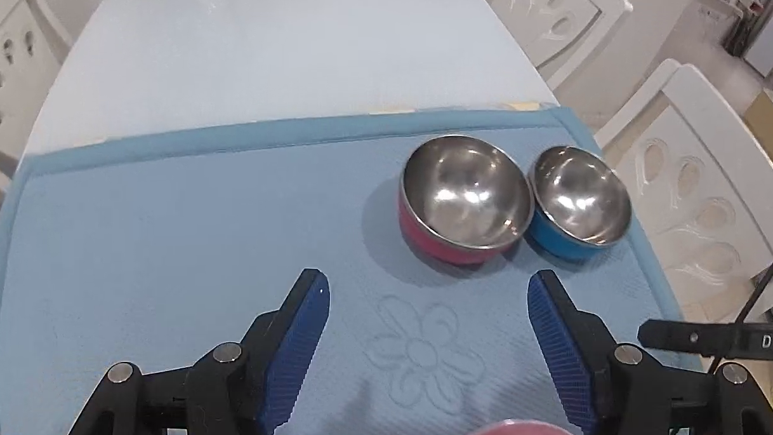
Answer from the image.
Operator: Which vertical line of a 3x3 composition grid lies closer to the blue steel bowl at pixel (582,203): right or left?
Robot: right
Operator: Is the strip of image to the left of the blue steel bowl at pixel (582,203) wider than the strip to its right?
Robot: yes
